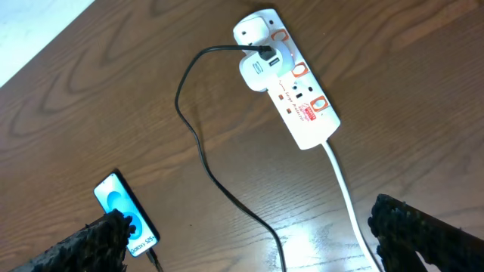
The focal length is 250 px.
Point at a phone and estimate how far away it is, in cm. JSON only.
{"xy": [113, 193], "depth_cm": 46.7}
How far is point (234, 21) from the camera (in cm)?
38.0
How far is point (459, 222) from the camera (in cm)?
31.5
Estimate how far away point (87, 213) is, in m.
0.503
